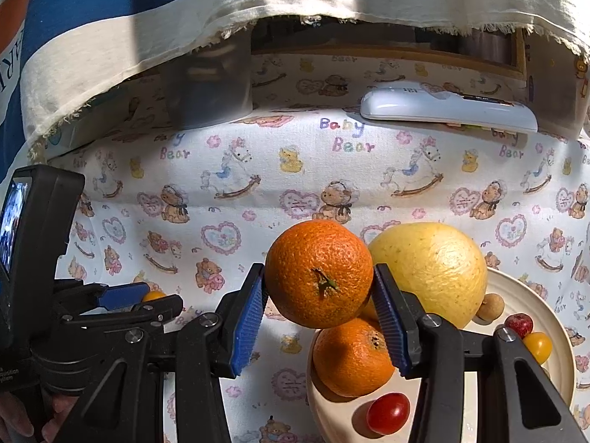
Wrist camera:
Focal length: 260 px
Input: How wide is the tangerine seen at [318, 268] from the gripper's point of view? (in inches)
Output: 1.8
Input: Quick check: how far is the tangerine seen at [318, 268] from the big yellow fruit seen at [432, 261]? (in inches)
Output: 2.6
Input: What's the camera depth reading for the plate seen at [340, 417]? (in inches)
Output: 4.5
